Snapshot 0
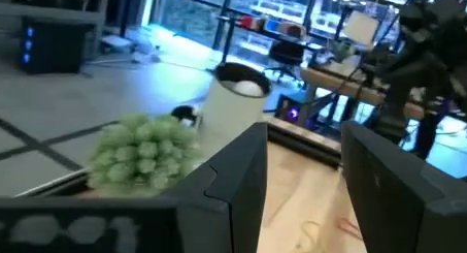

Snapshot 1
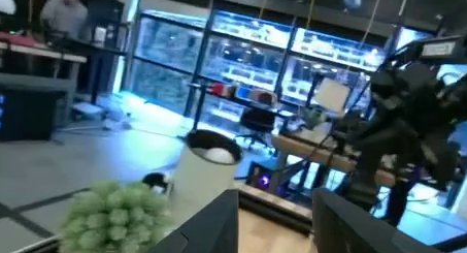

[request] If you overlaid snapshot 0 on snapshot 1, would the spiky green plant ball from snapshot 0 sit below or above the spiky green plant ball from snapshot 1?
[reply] Above
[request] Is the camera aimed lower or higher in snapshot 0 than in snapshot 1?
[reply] Lower
